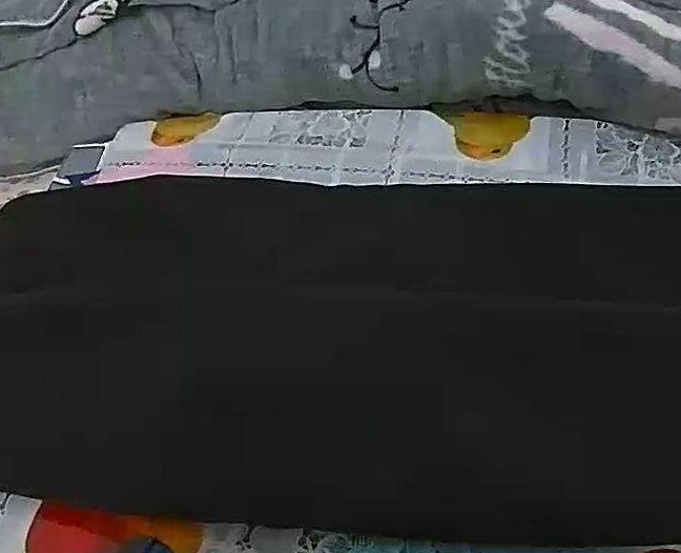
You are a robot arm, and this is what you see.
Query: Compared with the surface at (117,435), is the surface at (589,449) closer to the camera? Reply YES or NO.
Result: YES
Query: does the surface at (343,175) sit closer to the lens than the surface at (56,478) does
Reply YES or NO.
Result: NO
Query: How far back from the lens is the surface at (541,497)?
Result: Roughly 19.9 centimeters.
